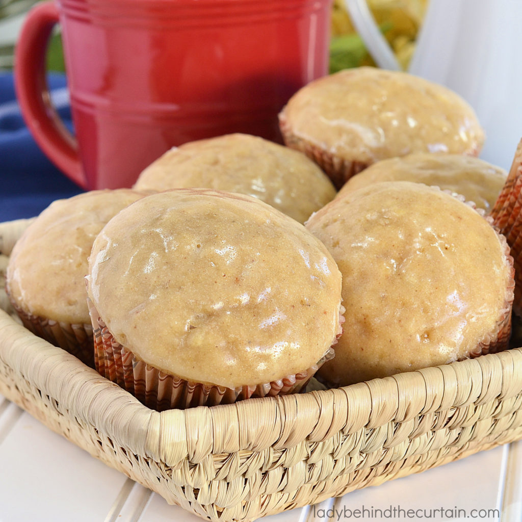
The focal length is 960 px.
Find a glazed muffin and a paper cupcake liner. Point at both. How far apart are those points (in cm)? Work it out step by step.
Glazed muffin: pixel (211, 299), depth ≈ 26.1 cm
Paper cupcake liner: pixel (173, 385), depth ≈ 26.3 cm
Gap across the image ≈ 2.6 cm
Depth gap = 26.3 - 26.1 = 0.2 cm
Distance = sqrt(gap across the image^2 + depth gap^2) = sqrt(2.6^2 + 0.2^2) = 2.6 cm
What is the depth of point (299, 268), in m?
0.271
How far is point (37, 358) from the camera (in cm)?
27.6
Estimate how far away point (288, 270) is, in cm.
27.0
